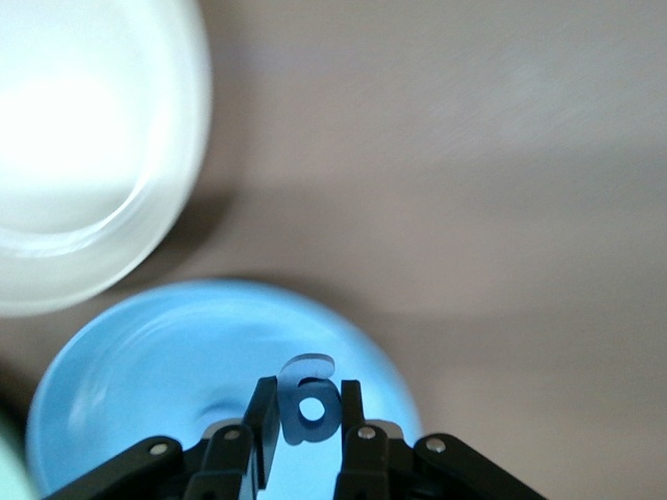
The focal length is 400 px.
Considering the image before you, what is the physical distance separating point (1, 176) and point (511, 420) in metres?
0.289

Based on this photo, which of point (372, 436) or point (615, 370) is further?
point (615, 370)

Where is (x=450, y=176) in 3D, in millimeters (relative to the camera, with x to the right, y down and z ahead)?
(55, -36, 194)

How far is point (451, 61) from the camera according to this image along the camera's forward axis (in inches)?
7.21

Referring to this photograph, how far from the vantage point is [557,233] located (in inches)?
7.87

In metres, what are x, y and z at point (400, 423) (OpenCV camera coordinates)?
(0.035, 0.092, 0.215)

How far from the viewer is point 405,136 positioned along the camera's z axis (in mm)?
191

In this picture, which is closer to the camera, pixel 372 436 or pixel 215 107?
pixel 372 436

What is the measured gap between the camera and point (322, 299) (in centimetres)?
20.9

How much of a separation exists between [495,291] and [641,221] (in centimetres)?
7.8

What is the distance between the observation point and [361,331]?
0.211 meters

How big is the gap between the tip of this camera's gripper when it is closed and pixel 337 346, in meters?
0.044

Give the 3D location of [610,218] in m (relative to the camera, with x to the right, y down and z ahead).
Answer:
(0.136, -0.017, 0.198)

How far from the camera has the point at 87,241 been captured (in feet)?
0.625

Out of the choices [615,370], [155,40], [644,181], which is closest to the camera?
[155,40]

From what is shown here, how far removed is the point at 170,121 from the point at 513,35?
158 mm

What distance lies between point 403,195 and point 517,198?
0.056 metres

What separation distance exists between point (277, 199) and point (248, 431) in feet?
0.368

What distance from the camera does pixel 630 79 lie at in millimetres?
184

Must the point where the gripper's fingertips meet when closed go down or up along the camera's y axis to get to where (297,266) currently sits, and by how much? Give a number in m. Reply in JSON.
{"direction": "up", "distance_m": 0.052}

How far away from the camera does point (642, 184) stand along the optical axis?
0.637ft

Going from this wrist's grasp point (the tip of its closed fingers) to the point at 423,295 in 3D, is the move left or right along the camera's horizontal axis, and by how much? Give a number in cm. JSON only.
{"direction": "right", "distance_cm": 5.6}

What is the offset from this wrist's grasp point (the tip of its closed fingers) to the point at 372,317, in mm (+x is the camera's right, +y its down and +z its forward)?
(30, -26, 47)

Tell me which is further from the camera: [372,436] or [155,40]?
[155,40]

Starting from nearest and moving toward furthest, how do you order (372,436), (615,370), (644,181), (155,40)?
(372,436), (155,40), (644,181), (615,370)

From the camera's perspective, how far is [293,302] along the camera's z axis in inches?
8.13

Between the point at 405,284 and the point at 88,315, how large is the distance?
0.167 m
